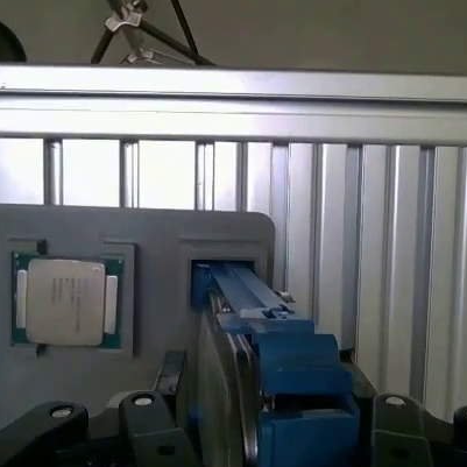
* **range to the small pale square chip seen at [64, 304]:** 22 cm.
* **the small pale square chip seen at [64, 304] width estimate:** 4 cm.
